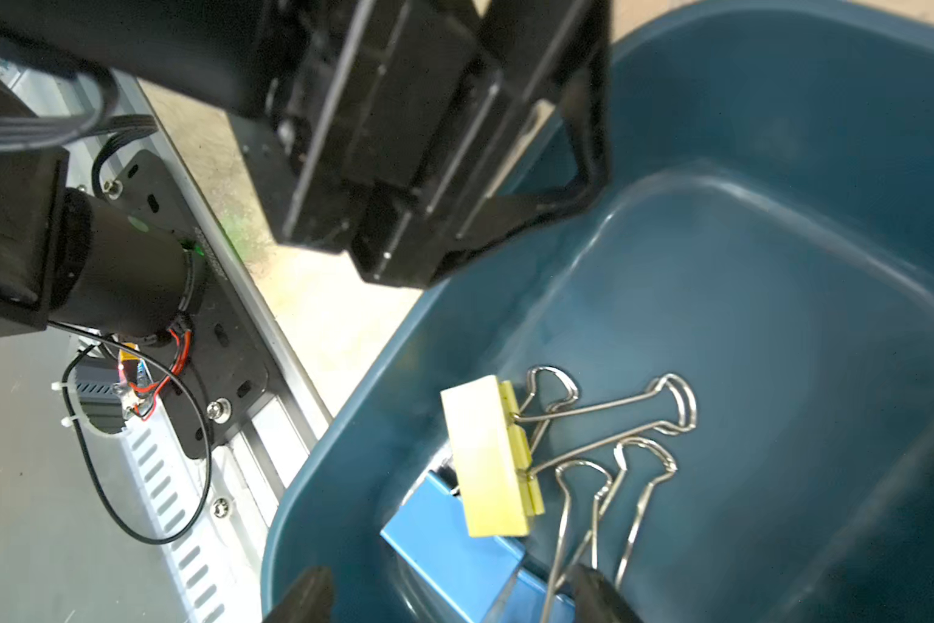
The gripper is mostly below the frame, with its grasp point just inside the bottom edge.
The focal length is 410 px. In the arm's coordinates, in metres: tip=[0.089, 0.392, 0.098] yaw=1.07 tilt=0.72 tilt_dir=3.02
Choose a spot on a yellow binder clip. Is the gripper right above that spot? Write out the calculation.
Yellow binder clip: at (490, 468)
Where the gripper would land: (509, 537)
Error right in the picture ≈ -0.002 m
Error up in the picture ≈ 0.025 m
Picture right, in the arm's axes = (cos(yaw), sin(yaw)) = (cos(1.07), sin(1.07)) = (0.480, 0.877)
Picture up, in the arm's axes = (-sin(yaw), cos(yaw)) = (-0.877, 0.480)
Move = error right × picture right + error up × picture up = -0.002 × (0.480, 0.877) + 0.025 × (-0.877, 0.480) = (-0.023, 0.010) m
Target = tip + move = (0.089, 0.392) + (-0.023, 0.010) = (0.066, 0.402) m
Length of the move = √((-0.023)² + 0.010²) = 0.025 m
Lined up (within 0.02 m)? 0.025 ≥ 0.02, so no
